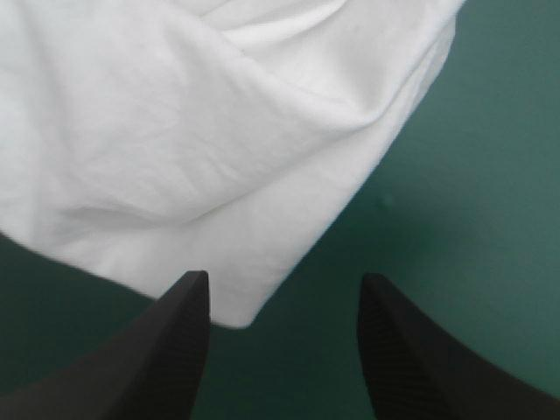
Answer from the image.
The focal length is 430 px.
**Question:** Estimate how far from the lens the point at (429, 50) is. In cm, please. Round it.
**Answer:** 15 centimetres

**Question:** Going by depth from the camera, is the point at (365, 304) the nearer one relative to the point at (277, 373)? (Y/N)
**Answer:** Y

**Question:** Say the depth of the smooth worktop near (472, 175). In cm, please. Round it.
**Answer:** 15 centimetres

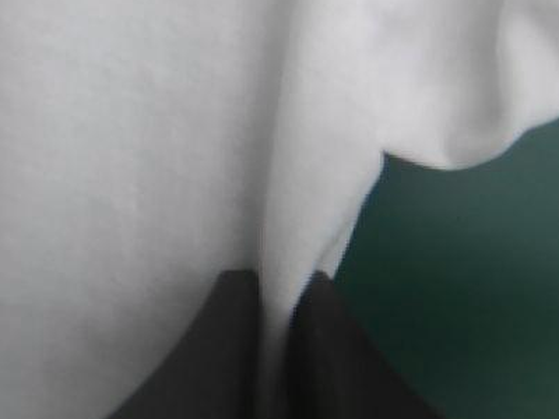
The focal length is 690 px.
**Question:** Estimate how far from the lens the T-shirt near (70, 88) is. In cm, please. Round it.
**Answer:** 12 centimetres

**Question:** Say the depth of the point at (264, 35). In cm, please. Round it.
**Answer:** 12 centimetres

